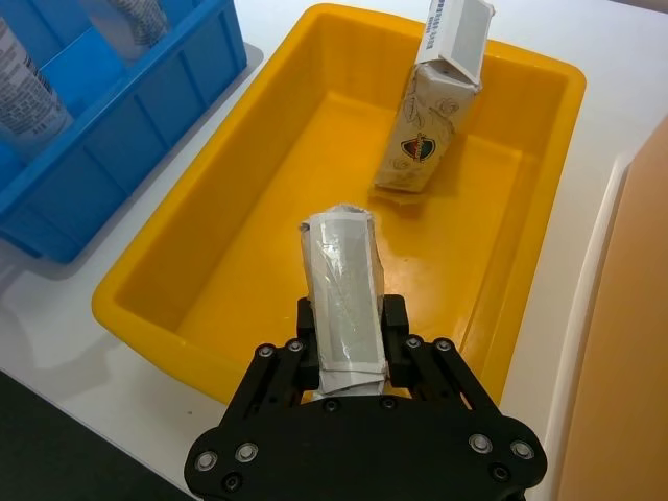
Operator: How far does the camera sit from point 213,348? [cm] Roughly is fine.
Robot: 25
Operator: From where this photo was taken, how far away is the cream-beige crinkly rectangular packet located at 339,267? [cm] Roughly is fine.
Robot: 14
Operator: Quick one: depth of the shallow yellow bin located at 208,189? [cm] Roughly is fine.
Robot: 23
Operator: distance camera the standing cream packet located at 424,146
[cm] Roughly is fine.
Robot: 23
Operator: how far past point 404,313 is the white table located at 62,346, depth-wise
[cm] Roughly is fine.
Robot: 9
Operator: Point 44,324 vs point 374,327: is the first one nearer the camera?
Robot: No.
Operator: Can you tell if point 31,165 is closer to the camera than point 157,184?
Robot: Yes.
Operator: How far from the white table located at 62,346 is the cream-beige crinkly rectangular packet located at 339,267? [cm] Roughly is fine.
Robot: 21
